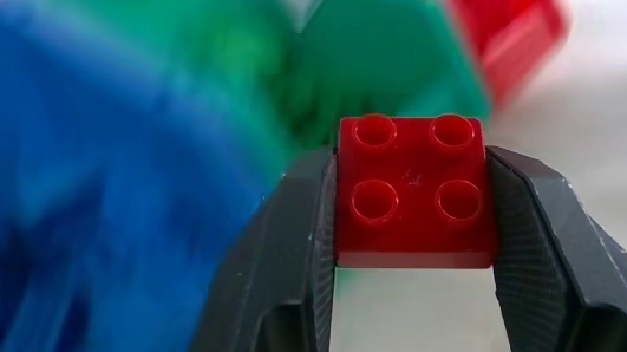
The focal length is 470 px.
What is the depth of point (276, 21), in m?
0.27
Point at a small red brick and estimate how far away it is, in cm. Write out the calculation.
Location: (413, 189)
Opposite edges: (415, 117), (415, 267)
Size in the image = 267 − 117 = 150 px
Real size ≈ 3.3 cm
Depth = focal length × real size ÷ size in the image = 470 × 3.3 ÷ 150 = 10.3 cm
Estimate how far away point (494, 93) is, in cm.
22.6
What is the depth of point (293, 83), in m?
0.25
